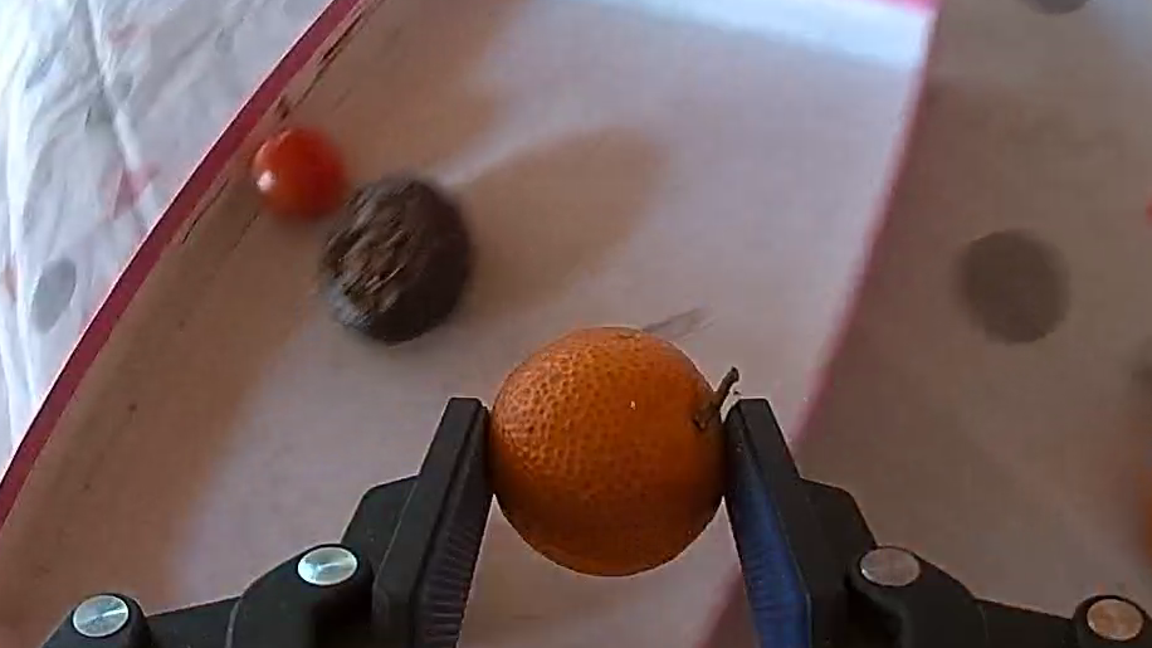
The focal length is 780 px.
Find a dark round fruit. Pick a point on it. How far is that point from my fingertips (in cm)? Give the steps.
Where the fingertips would meet: pixel (612, 428), depth ≈ 12.9 cm
Dark round fruit: pixel (395, 257), depth ≈ 19.0 cm
Ahead = object depth - fingertip depth = 19.0 - 12.9 = 6.1 cm
Right of the fingertips ≈ -5.4 cm
Down from the fingertips ≈ -2.6 cm
Straight-line distance = √(ahead² + right² + down²) = √(6.1² + (-5.4)² + (-2.6)²) = 8.6 cm
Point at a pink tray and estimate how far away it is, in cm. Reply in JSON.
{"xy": [668, 132], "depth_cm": 22.2}
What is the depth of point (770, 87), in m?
0.22
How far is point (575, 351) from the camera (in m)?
0.11
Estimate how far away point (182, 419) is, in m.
0.20
